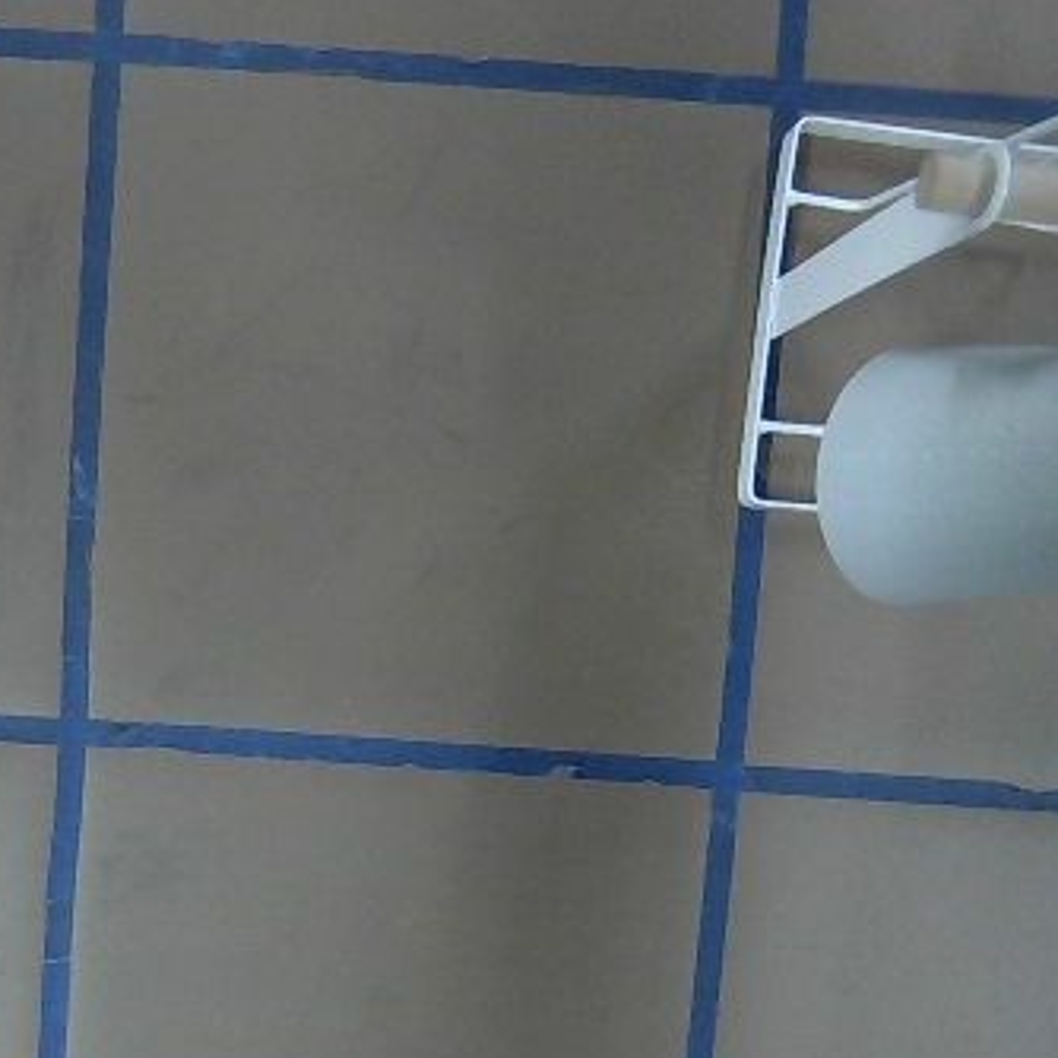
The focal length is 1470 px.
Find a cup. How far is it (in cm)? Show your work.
Location: (983, 470)
Opposite edges: (1021, 350), (1021, 590)
Apparent span = 590 − 350 = 240 px
Actual span ≈ 6.4 cm
Depth = focal length × actual span / apparent span = 1470 × 6.4 / 240 = 39.2 cm
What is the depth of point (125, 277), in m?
0.518
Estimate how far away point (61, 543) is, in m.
0.527
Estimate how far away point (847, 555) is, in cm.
42.9
